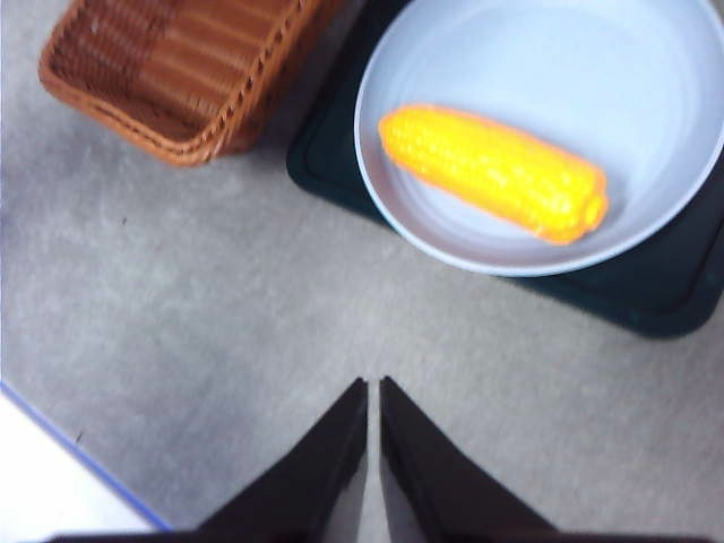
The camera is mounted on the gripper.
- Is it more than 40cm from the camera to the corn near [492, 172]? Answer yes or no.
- No.
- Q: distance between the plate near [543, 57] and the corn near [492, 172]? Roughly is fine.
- 10cm.
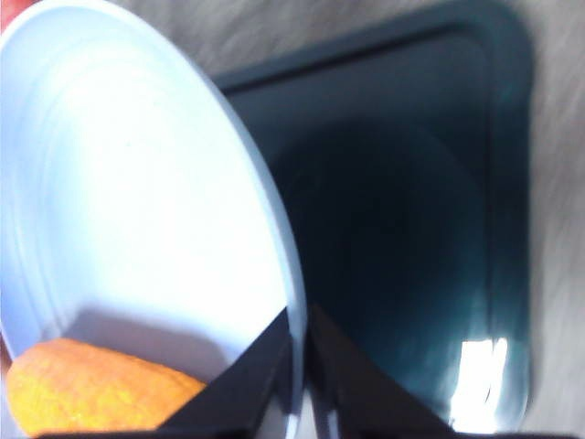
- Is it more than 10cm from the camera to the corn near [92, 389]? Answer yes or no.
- Yes.
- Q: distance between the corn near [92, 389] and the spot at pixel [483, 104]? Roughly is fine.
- 18cm.
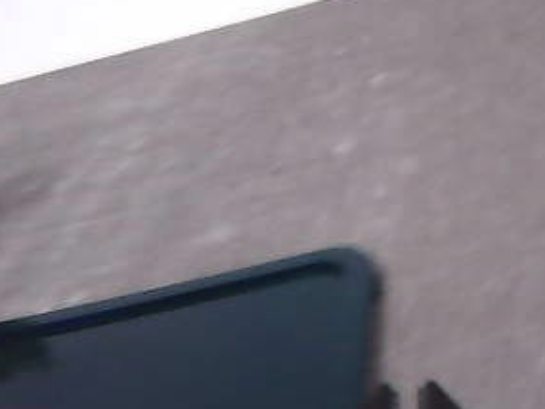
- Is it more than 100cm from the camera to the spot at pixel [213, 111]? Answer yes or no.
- No.
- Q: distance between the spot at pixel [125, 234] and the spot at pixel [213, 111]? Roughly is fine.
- 14cm.
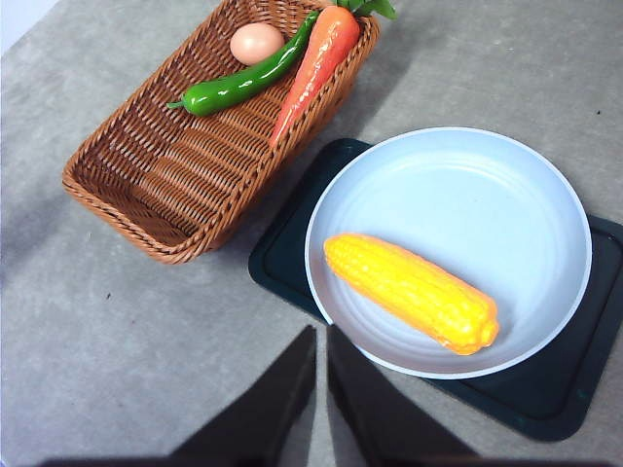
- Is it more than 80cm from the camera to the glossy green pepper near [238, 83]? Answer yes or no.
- No.
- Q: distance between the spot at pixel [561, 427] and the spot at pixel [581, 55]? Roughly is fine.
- 32cm.
